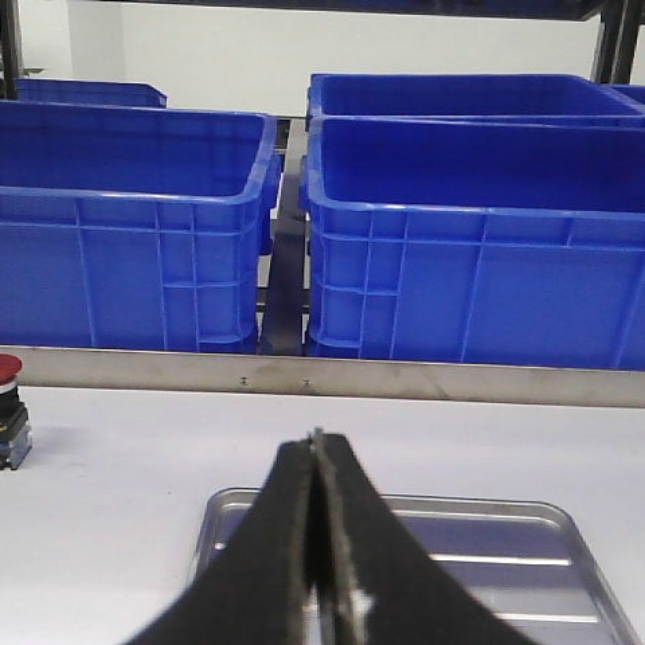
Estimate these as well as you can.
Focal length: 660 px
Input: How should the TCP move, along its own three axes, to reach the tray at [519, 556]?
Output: 12.9 cm right, then 21.2 cm down, then 22.4 cm forward
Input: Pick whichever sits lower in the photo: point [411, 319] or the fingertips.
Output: The fingertips
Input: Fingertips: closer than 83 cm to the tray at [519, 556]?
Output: Yes
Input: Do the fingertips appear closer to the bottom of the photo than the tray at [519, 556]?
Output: No
